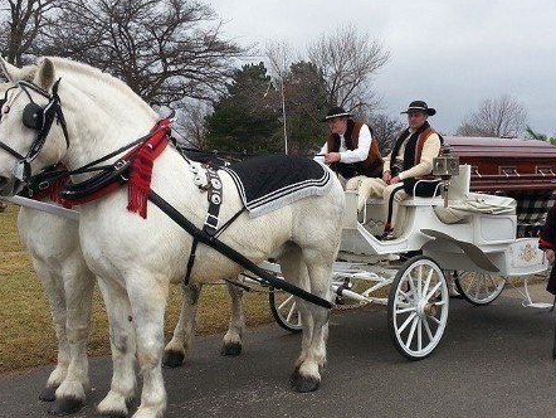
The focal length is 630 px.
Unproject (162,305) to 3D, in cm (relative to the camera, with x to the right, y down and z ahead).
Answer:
(-70, 59, 380)

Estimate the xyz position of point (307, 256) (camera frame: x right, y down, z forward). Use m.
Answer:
(0.23, 0.36, 4.80)

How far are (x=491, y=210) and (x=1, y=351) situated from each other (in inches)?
184

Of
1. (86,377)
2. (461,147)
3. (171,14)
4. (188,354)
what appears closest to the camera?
(86,377)

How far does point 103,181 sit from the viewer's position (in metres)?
3.63

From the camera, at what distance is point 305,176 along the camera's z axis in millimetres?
4600

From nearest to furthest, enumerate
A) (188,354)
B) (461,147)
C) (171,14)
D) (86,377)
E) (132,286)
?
1. (132,286)
2. (86,377)
3. (188,354)
4. (461,147)
5. (171,14)

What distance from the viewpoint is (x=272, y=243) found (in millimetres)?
4441

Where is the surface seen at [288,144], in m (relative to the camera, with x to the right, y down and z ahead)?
(0.56, -3.32, 32.30)

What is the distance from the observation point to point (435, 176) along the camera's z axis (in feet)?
19.1

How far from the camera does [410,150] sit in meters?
5.94

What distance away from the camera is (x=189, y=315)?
18.1ft

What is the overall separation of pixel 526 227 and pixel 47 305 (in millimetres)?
5631

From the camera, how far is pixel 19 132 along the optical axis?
11.6 feet

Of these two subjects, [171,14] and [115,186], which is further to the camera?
[171,14]

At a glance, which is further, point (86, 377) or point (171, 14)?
point (171, 14)

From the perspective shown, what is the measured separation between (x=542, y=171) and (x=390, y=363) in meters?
3.51

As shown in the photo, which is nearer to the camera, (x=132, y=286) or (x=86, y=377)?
(x=132, y=286)

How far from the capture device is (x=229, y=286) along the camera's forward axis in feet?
19.0

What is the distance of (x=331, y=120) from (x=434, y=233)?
142 centimetres

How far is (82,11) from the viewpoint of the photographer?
1915cm

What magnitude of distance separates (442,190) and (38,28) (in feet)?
52.7

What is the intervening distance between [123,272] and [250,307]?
13.2 feet
